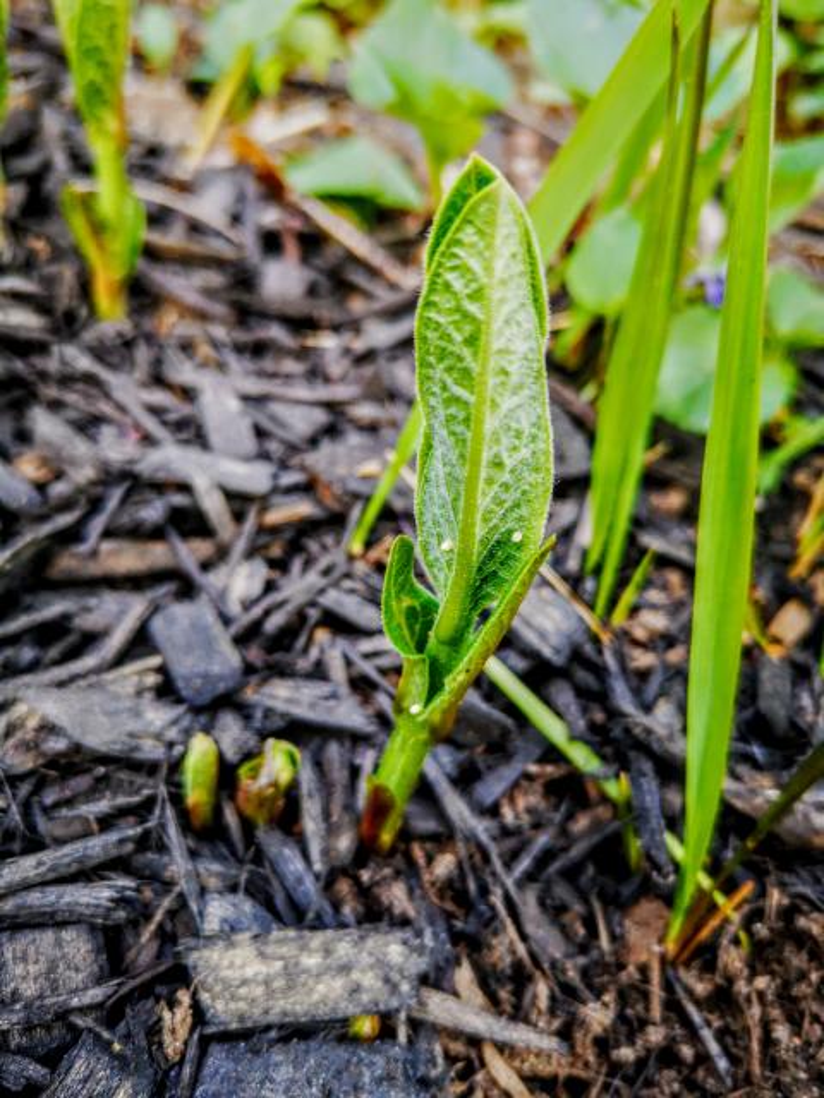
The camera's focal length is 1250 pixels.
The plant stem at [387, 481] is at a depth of 13.8 centimetres.
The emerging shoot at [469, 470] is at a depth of 9.7 centimetres.
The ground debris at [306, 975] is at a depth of 11.7 centimetres.
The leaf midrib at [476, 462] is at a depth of 9.6 centimetres.
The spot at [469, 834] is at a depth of 13.3 centimetres.
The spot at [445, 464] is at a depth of 10.1 centimetres.
